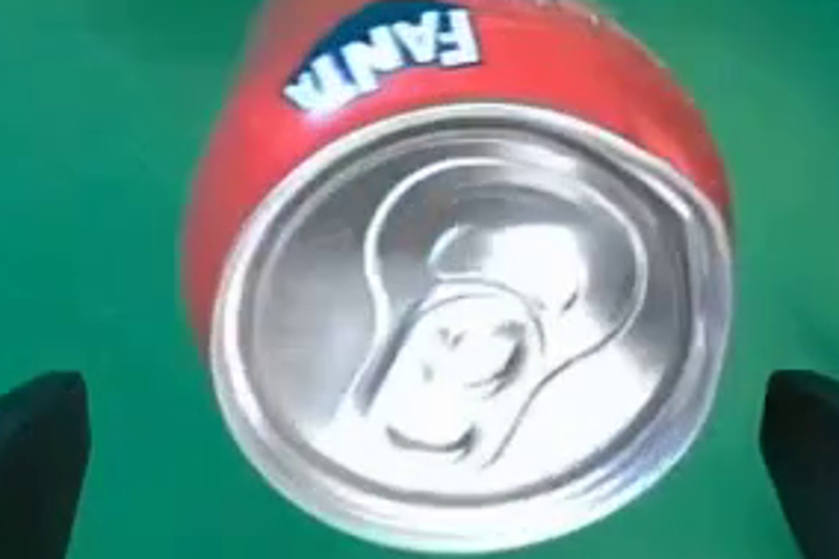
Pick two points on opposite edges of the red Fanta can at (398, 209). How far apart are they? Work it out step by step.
True span: about 6.2 cm
Endpoints: (210, 137), (728, 337)
Span in the image = sqrt((728 - 210)^2 + (337 - 137)^2) = 555 px
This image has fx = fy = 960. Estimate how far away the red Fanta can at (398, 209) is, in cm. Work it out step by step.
Distance from the camera = focal length * true span / span in the image = 960 * 6.2 / 555 = 10.7 cm
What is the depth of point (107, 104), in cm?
21.6
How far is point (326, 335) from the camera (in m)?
0.10
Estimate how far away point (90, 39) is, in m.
0.21
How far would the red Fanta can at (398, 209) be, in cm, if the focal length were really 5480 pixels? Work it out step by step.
Distance from the camera = focal length * true span / span in the image = 5480 * 6.2 / 555 = 61.2 cm
